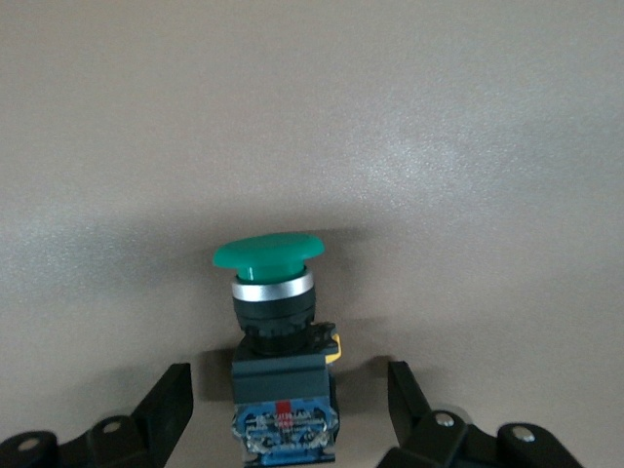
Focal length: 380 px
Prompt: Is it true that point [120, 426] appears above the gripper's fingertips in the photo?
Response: No.

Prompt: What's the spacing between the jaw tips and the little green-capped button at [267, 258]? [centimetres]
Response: Around 6.4 cm, I'd say.

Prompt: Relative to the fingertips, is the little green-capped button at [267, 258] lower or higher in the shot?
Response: The little green-capped button at [267, 258] is higher in the shot.

